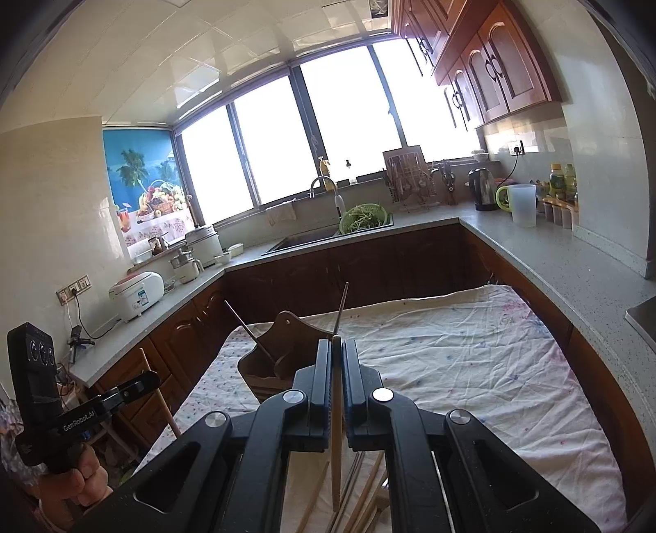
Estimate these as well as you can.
[request] Which of pixel (315,299) or pixel (440,213) is the shorter distance from the camera?
[reply] pixel (440,213)
[request] Which of pixel (450,83) and pixel (215,98) is at the greater distance from the camera?
[reply] pixel (215,98)
[request] What is the depth value of pixel (212,165) in m? Number only.
[reply] 2.00
[request] Taking depth into account, what's the distance between pixel (315,299) and pixel (440,213) in m? Number only.
[reply] 0.88
[request] is the camera less than 0.8 m away from pixel (147,199)
[reply] no
[request] Based on this photo, what's the distance between pixel (147,199) and pixel (314,493) in m? Number only.
[reply] 2.24
